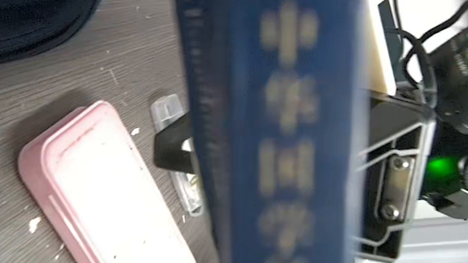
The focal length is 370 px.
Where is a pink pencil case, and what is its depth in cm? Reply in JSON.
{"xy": [84, 173], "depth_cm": 28.2}
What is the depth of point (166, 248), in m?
0.348
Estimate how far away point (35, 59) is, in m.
0.298
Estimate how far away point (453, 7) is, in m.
0.671
